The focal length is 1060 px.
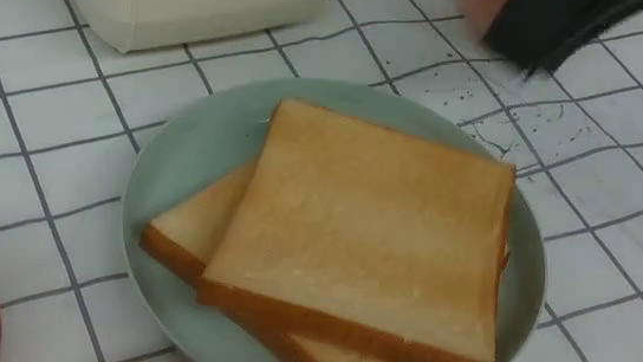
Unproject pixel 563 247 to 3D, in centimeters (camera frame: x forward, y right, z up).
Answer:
(51.1, 11.5, -3.1)

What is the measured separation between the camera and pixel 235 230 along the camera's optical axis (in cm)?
42.9

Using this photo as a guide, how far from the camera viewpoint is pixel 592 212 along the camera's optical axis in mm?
531

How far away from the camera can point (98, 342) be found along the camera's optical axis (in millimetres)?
423

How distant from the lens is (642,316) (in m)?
0.49

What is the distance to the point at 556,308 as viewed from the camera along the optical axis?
0.48 meters

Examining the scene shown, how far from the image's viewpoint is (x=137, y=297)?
0.42 m

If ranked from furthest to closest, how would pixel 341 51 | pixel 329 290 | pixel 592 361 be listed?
pixel 341 51 → pixel 592 361 → pixel 329 290

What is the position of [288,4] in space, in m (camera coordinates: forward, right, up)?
(0.536, -0.016, 0.090)

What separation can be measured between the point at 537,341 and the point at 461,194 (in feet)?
0.23

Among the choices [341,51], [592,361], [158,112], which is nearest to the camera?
[592,361]

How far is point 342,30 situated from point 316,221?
0.18 metres

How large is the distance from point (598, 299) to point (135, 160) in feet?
0.72

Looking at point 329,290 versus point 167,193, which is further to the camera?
point 167,193

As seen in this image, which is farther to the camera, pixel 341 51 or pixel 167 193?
pixel 341 51

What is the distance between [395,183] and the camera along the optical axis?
1.530ft

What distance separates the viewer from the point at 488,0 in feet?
1.88

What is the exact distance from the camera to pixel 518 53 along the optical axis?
415 millimetres

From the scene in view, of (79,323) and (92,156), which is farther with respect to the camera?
(92,156)

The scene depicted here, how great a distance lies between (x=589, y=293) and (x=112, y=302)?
215mm

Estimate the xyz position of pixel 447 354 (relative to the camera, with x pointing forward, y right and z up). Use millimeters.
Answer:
(411, 48, -66)

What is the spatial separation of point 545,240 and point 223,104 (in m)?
0.17

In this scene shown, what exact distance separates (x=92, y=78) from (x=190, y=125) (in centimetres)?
6.5
